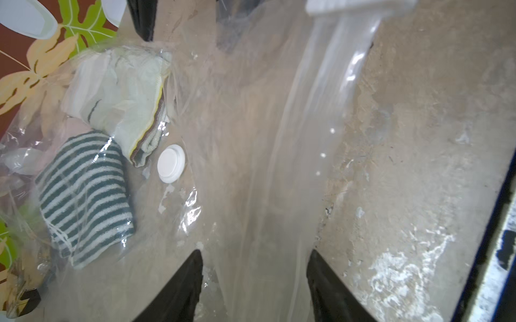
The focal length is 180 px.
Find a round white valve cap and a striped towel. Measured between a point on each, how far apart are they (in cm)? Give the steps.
Round white valve cap: pixel (171, 161), depth ≈ 27.4 cm
Striped towel: pixel (86, 213), depth ≈ 28.7 cm
Difference in the image plane ≈ 16.1 cm
Depth difference = 28.7 - 27.4 = 1.3 cm
Distance = sqrt(difference in the image plane^2 + depth difference^2) = sqrt(16.1^2 + 1.3^2) = 16.2 cm
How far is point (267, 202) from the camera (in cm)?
19.8
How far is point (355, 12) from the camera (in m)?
0.187
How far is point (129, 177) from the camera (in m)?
0.329
